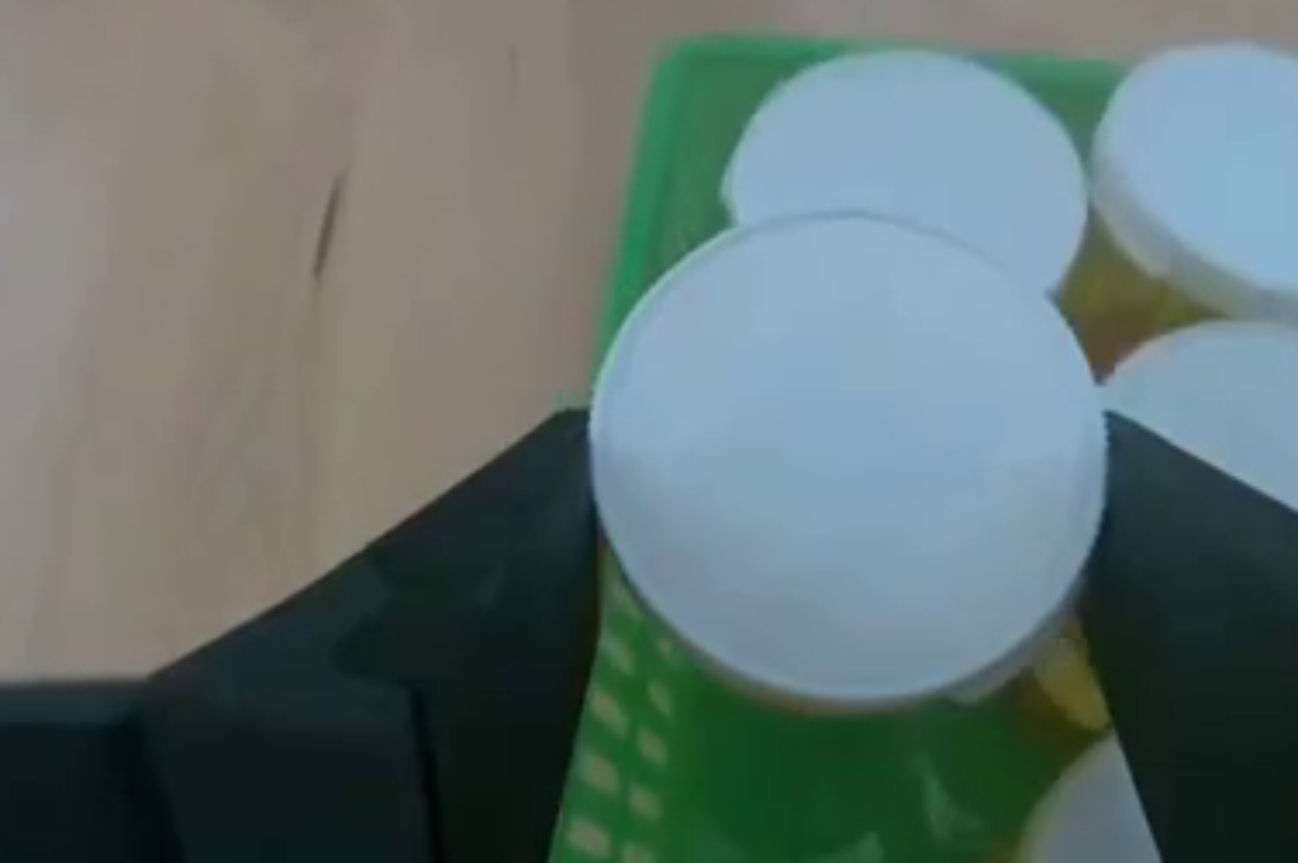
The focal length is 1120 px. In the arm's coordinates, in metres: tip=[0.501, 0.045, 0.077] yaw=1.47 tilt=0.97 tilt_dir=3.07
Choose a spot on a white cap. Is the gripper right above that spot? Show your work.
White cap: pixel (654, 495)
Where the gripper would land: (832, 480)
Gap right in the picture ≈ -0.015 m
Gap up in the picture ≈ -0.007 m
Picture right, in the arm's axes = (cos(yaw), sin(yaw)) = (cos(1.47), sin(1.47)) = (0.101, 0.995)
Picture up, in the arm's axes = (-sin(yaw), cos(yaw)) = (-0.995, 0.101)
Move = gap right × picture right + gap up × picture up = -0.015 × (0.101, 0.995) + (-0.007) × (-0.995, 0.101) = (0.005, -0.016) m
Goal = tip + move = (0.501, 0.045) + (0.005, -0.016) = (0.506, 0.029) m
Length of the move = √(0.005² + (-0.016)²) = 0.017 m
Lined up (within 0.02 m)? 0.017 < 0.02, so yes
